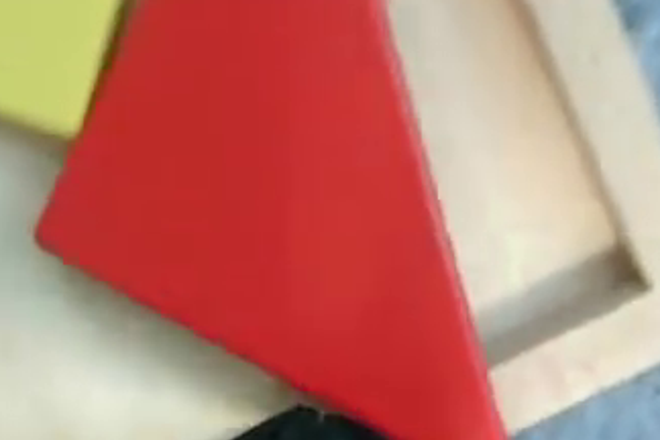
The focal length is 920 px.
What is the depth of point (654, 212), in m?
0.12
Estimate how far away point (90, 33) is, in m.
0.11
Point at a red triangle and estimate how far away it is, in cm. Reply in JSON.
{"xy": [245, 184], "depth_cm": 10.7}
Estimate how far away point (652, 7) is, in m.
0.12
